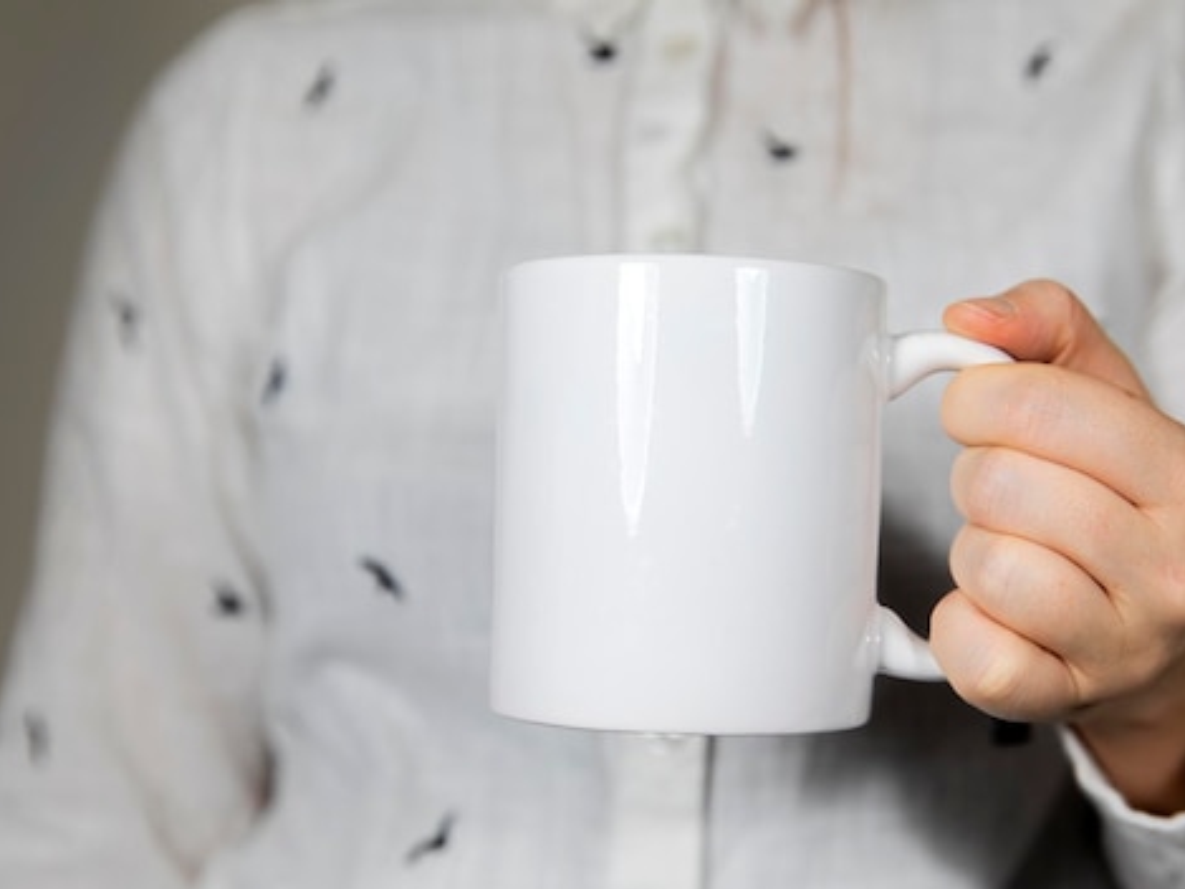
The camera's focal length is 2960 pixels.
Test: the mug handle width greater than 1.9 inches?
no
Give an estimate of the overall length of the mug handle. No need to be exact.
From one end to the other, the mug handle is roughly 3 inches.
Compute the real length of the mug rim. No need to be exact.
At its longest, the mug rim measures roughly 3 inches.
To pick up the white coffee mug seen at [698, 493], how wide is it across? No need to be exact.
Width-wise, the white coffee mug seen at [698, 493] comes in at 3 inches.
